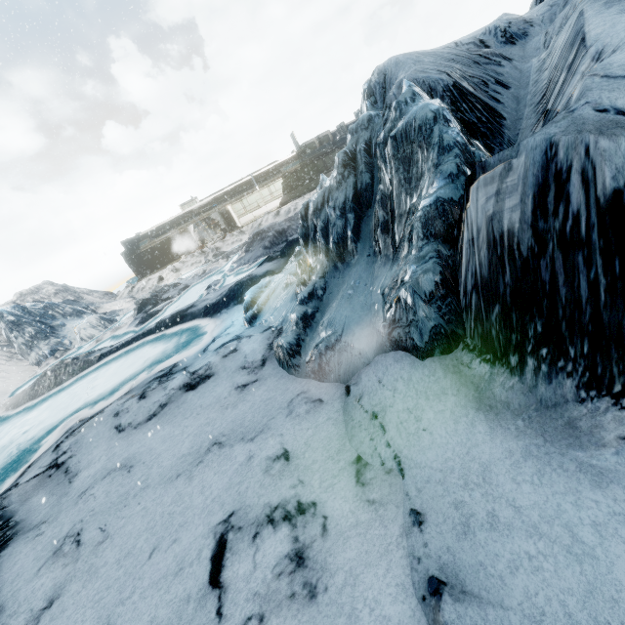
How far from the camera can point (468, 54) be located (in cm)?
717

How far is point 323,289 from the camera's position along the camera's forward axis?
7215mm

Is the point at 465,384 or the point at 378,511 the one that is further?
the point at 465,384

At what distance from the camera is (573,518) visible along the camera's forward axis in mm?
2641

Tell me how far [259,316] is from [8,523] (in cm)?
817

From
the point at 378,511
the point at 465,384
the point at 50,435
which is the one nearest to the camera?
the point at 378,511

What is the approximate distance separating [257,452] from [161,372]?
7.39 metres

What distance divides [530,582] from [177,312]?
17879 millimetres

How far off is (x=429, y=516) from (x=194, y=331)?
44.0 ft

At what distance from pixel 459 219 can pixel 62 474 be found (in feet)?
36.8

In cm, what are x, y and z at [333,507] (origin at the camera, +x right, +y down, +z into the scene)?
(28, 257, 412)

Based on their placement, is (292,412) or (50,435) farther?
(50,435)

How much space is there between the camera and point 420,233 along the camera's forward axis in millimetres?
4617

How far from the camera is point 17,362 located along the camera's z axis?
24.2m

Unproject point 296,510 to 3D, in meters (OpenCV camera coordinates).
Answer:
(-0.22, 2.71, 4.29)

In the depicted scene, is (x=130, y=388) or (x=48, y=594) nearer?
(x=48, y=594)

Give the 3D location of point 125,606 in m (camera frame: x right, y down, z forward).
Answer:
(-2.59, 4.07, 4.32)

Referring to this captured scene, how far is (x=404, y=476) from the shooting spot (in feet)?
13.2

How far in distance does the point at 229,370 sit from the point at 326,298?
12.4ft

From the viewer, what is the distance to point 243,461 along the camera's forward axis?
18.6 feet

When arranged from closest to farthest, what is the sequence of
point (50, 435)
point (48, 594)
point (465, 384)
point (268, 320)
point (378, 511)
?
point (378, 511) < point (465, 384) < point (48, 594) < point (268, 320) < point (50, 435)

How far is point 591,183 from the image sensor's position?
2484mm

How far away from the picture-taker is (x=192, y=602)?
3.89 meters
